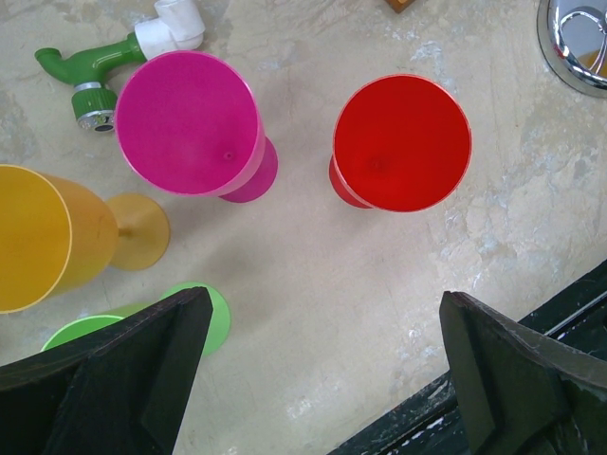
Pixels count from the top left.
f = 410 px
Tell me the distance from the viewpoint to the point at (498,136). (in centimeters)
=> 39.9
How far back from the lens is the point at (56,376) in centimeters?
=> 7.5
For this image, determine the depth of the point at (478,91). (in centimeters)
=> 39.9
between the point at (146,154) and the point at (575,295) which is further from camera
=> point at (575,295)
